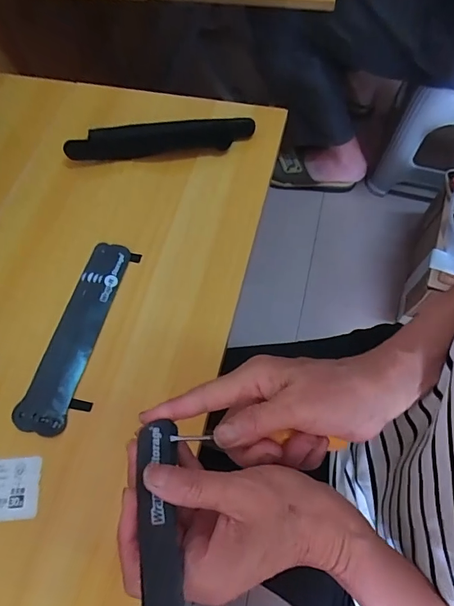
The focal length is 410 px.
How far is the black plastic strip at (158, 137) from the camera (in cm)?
49.8
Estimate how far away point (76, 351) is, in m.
0.404
